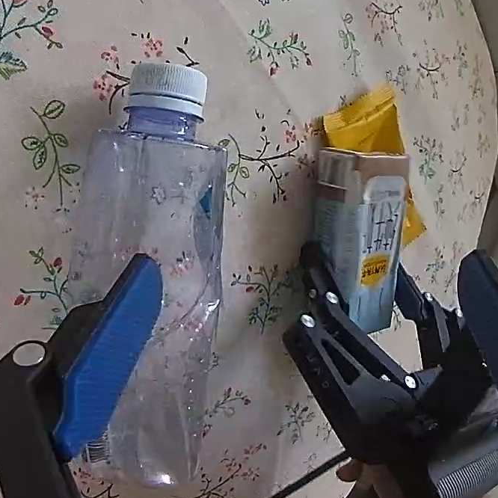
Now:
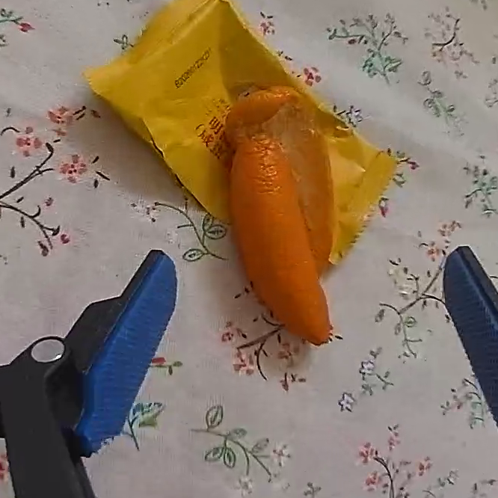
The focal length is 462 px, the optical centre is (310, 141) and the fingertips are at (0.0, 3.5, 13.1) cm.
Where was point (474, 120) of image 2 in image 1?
[448, 224]
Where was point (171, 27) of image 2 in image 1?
[367, 109]
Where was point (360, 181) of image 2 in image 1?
[405, 233]
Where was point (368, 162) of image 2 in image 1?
[412, 223]
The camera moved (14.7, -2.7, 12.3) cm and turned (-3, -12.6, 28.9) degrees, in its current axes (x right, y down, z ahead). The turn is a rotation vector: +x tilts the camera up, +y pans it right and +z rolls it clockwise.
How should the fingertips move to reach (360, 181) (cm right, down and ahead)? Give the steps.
In image 1: (405, 233)
Lens distortion: small
With the camera's turn undone = (405, 233) rotated by (3, 12.6, -28.9) degrees = (543, 128)
Parallax in x = 543 - 360 = 183 px
Pixels from centre = 543 - 310 = 233 px
Depth = (focal length * move right - pixels from centre * move ahead) / parallax = (462 * 14.7 - 233 * 12.3) / 183 = (6791.4 - 2865.9) / 183 = 3925.5 / 183 = 21.5 cm
Right of the camera = (x - centre x) * depth / focal length = (360 - 310) * 21.5 / 462 = 2.3 cm
Down from the camera = (y - centre y) * depth / focal length = (181 - 141) * 21.5 / 462 = 1.9 cm
From the fingertips = (right, down, depth) - fingertips = (2.3, 1.9, 21.5) - (0.0, 3.5, 13.1) = (2.3, -1.6, 8.4) cm
Is that point where the fingertips would close? no
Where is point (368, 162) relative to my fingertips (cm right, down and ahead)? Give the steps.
In image 1: (412, 223)
Lens distortion: small
With the camera's turn undone = (412, 223) rotated by (3, 12.6, -28.9) degrees = (545, 114)
Parallax in x = 545 - 368 = 177 px
Pixels from centre = 545 - 310 = 235 px
Depth = (focal length * move right - pixels from centre * move ahead) / parallax = (462 * 14.7 - 235 * 12.3) / 177 = (6791.4 - 2890.5) / 177 = 3900.9 / 177 = 22.0 cm
Right of the camera = (x - centre x) * depth / focal length = (368 - 310) * 22.0 / 462 = 2.8 cm
Down from the camera = (y - centre y) * depth / focal length = (162 - 141) * 22.0 / 462 = 1.0 cm
From the fingertips = (right, down, depth) - fingertips = (2.8, 1.0, 22.0) - (0.0, 3.5, 13.1) = (2.8, -2.5, 8.9) cm
Is that point where the fingertips would close? no
